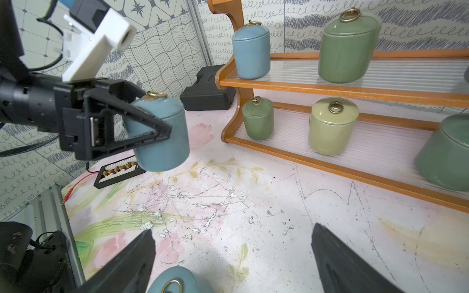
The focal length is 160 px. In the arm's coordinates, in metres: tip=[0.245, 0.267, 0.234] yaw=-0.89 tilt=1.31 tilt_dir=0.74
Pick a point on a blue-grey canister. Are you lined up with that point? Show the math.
Blue-grey canister: pixel (176, 280)
Where the gripper would land if it went straight down: below the picture
Offset right in the picture ≈ -0.097 m
Offset up in the picture ≈ 0.008 m
Picture right, in the arm's axes = (cos(yaw), sin(yaw)) = (cos(-0.89), sin(-0.89)) = (0.629, -0.777)
Picture up, in the arm's axes = (-sin(yaw), cos(yaw)) = (0.777, 0.629)
Move = offset right × picture right + offset up × picture up = -0.097 × (0.629, -0.777) + 0.008 × (0.777, 0.629) = (-0.055, 0.080) m
New position = tip + move = (0.245, 0.267) + (-0.055, 0.080) = (0.190, 0.347) m
Length of the move = √((-0.055)² + 0.080²) = 0.097 m
Lined up (within 0.02 m)? 0.097 ≥ 0.02, so no
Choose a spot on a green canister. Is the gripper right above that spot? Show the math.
Green canister: pixel (258, 108)
Where the gripper would land if it went straight down: below the picture
Offset right in the picture ≈ 0.037 m
Offset up in the picture ≈ 0.295 m
Picture right, in the arm's axes = (cos(yaw), sin(yaw)) = (cos(-0.89), sin(-0.89)) = (0.629, -0.777)
Picture up, in the arm's axes = (-sin(yaw), cos(yaw)) = (0.777, 0.629)
Move = offset right × picture right + offset up × picture up = 0.037 × (0.629, -0.777) + 0.295 × (0.777, 0.629) = (0.252, 0.157) m
New position = tip + move = (0.245, 0.267) + (0.252, 0.157) = (0.497, 0.424) m
Length of the move = √(0.252² + 0.157²) = 0.297 m
Lined up (within 0.02 m)? 0.297 ≥ 0.02, so no
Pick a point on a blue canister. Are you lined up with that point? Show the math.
Blue canister: pixel (251, 38)
Where the gripper would land if it went straight down: below the picture
Offset right in the picture ≈ 0.039 m
Offset up in the picture ≈ 0.304 m
Picture right, in the arm's axes = (cos(yaw), sin(yaw)) = (cos(-0.89), sin(-0.89)) = (0.629, -0.777)
Picture up, in the arm's axes = (-sin(yaw), cos(yaw)) = (0.777, 0.629)
Move = offset right × picture right + offset up × picture up = 0.039 × (0.629, -0.777) + 0.304 × (0.777, 0.629) = (0.261, 0.161) m
New position = tip + move = (0.245, 0.267) + (0.261, 0.161) = (0.506, 0.428) m
Length of the move = √(0.261² + 0.161²) = 0.307 m
Lined up (within 0.02 m)? 0.307 ≥ 0.02, so no
